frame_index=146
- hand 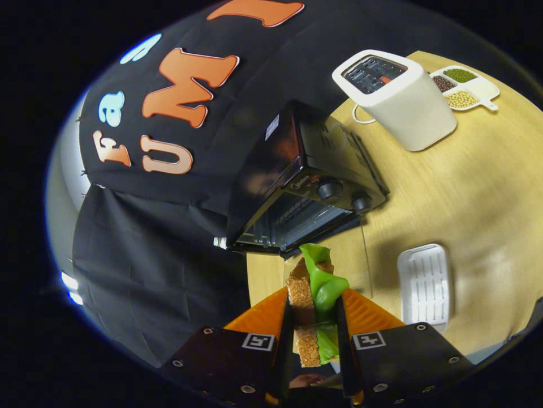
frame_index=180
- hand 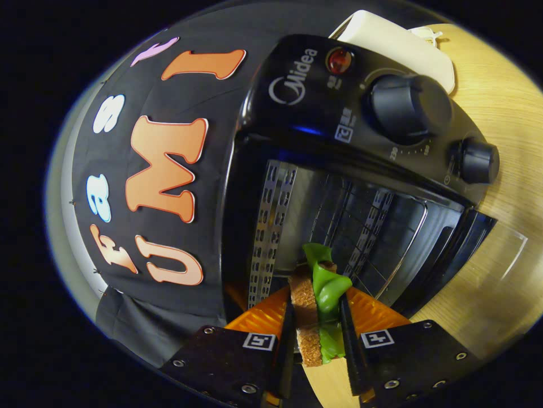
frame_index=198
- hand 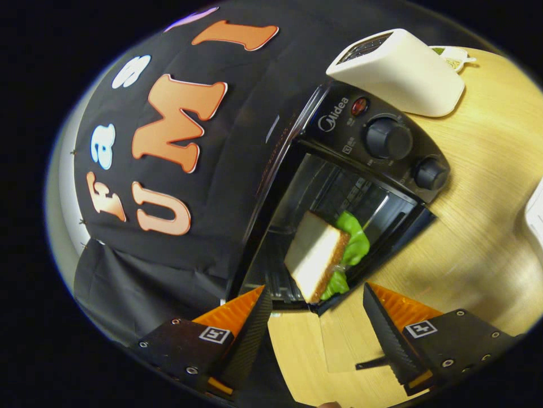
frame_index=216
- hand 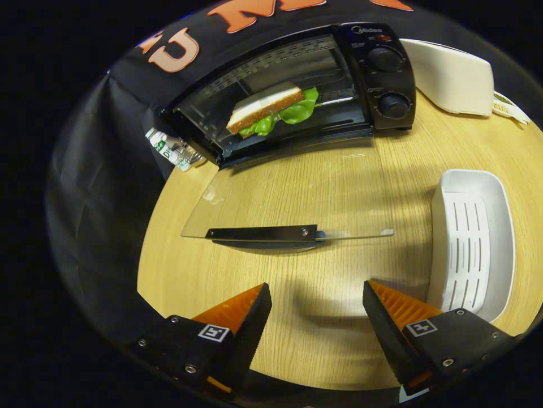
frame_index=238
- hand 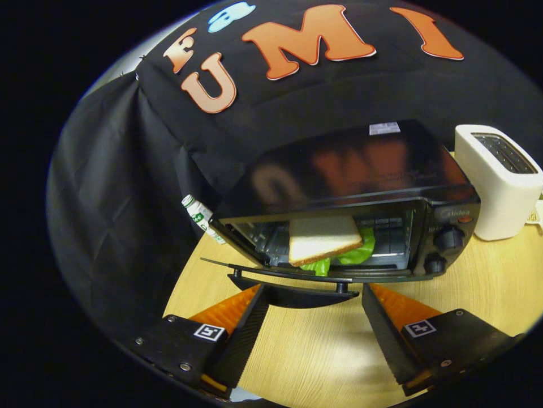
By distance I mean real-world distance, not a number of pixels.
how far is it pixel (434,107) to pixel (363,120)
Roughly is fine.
24 cm
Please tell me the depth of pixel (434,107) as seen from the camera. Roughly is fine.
30 cm
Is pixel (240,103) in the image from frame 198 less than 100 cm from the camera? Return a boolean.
true
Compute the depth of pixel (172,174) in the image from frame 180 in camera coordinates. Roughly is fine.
50 cm
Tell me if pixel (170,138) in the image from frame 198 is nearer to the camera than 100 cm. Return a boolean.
true
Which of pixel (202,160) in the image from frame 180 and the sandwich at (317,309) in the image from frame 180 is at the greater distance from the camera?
pixel (202,160) in the image from frame 180
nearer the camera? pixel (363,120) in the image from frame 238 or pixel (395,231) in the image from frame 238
pixel (395,231) in the image from frame 238
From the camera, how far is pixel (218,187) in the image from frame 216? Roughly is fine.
33 cm
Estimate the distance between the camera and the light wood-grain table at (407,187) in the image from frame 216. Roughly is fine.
16 cm
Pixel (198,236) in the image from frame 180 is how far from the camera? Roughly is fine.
59 cm
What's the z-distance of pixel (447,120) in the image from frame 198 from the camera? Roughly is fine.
15 cm
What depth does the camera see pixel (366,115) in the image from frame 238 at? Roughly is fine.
45 cm
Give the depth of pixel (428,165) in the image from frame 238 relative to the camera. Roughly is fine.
12 cm
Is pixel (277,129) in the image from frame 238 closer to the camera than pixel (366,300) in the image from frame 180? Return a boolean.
false
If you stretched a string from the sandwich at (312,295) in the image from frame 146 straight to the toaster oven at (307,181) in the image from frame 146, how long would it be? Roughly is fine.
16 cm
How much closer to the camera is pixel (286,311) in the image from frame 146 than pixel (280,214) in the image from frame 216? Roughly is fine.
13 cm
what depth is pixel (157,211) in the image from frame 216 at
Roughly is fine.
49 cm
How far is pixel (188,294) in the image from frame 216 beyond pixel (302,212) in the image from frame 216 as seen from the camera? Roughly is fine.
5 cm
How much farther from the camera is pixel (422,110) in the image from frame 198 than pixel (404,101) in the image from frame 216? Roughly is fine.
5 cm
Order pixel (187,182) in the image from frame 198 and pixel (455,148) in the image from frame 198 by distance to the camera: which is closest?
pixel (455,148) in the image from frame 198
